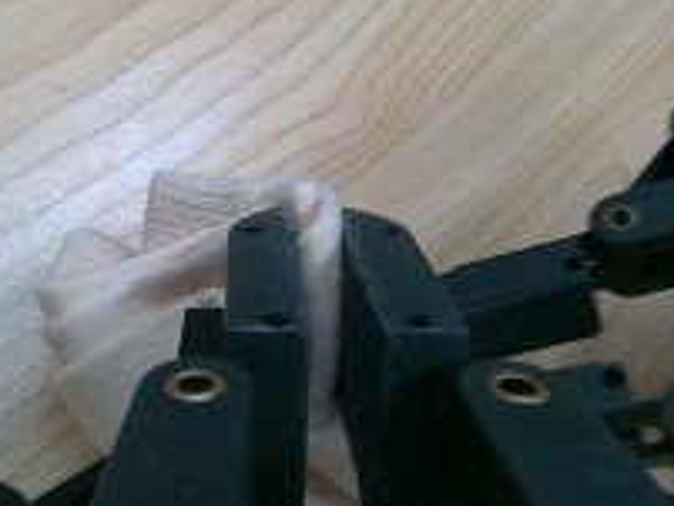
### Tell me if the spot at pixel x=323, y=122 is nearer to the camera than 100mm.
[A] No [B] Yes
[A]

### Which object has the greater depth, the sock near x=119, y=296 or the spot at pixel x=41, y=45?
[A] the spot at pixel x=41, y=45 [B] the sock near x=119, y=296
[A]

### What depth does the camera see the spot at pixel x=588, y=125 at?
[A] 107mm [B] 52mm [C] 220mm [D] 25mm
[C]

